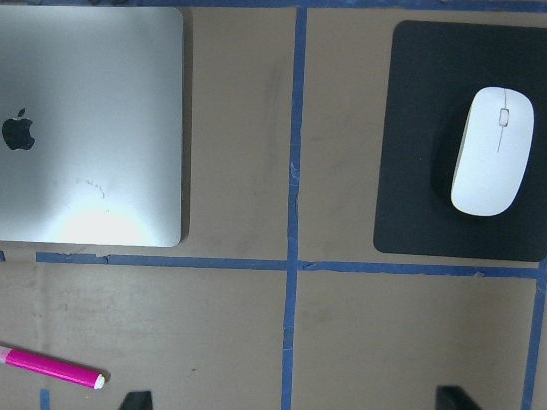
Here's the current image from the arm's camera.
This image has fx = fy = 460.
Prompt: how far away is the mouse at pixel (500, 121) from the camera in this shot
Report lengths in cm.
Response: From the lens, the mouse at pixel (500, 121) is about 39.9 cm away.

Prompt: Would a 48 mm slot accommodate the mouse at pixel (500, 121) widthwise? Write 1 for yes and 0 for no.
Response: 0

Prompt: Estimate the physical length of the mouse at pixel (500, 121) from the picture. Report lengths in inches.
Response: End to end, the mouse at pixel (500, 121) spans about 4.4 in.

